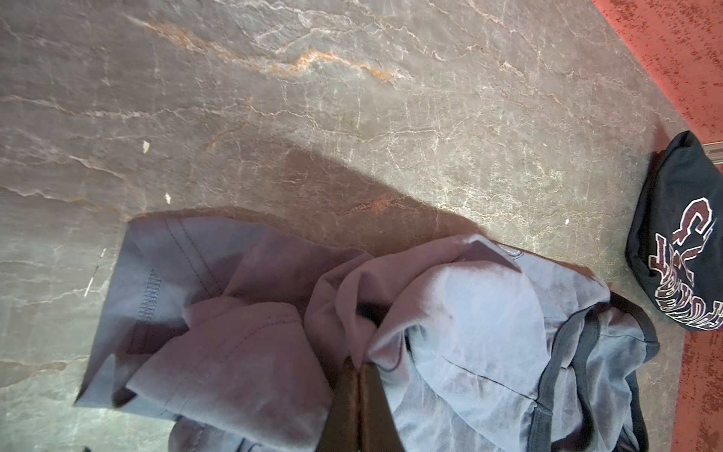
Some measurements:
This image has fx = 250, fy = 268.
depth of the point at (217, 296)
(in inches) Leave out the unit.
6.2

Depth of the point at (87, 275) from the viewer (inches)? Leave out the unit.
5.4

Would the point at (89, 14) be more than 3 inches from the camera in this shot? Reply YES or NO.
YES

In terms of distance from the camera, by what margin does the point at (622, 367) exceed the point at (314, 177) (inches)? Leave out the unit.
4.4

Depth check: is the point at (636, 297) in front of the point at (272, 216) from the camera's point of view? Reply YES or NO.
NO

